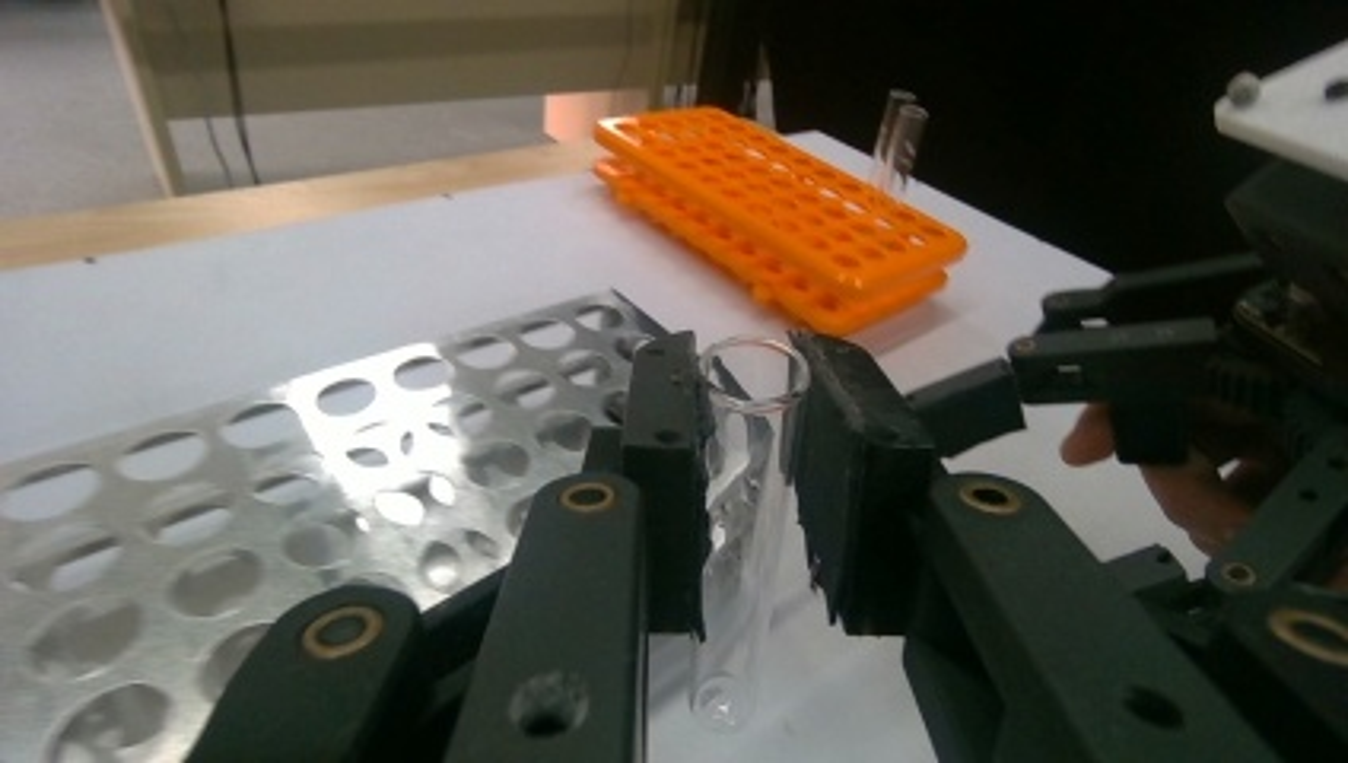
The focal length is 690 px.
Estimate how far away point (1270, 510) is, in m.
0.143
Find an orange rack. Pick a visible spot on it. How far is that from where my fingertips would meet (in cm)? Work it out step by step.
Where the fingertips would meet: pixel (735, 394), depth ~ 11.2 cm
Orange rack: pixel (834, 252), depth ~ 38.3 cm
Ahead = object depth - fingertip depth = 38.3 - 11.2 = 27.1 cm
Right of the fingertips ~ 7.9 cm
Down from the fingertips ~ -7.4 cm
Total distance = sqrt(ahead**2 + right**2 + down**2) = sqrt(27.1**2 + 7.9**2 + (-7.4)**2) = 29.2 cm
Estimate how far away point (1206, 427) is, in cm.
19.5
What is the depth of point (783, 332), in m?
0.399
